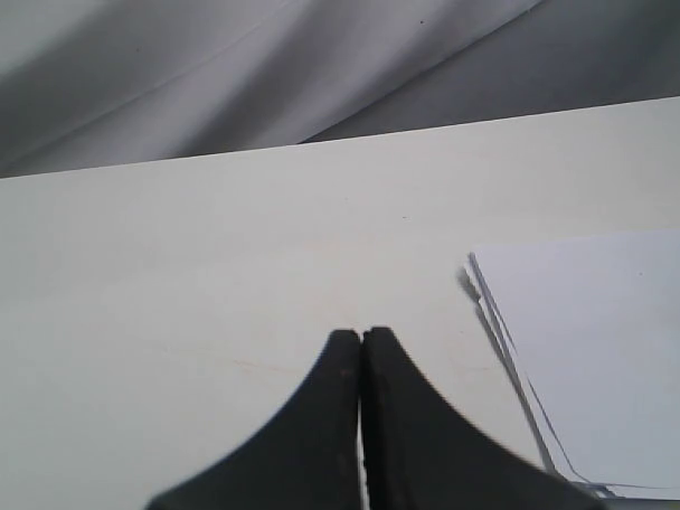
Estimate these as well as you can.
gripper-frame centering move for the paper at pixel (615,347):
right 16.3 cm / down 11.3 cm
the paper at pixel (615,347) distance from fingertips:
28.7 cm
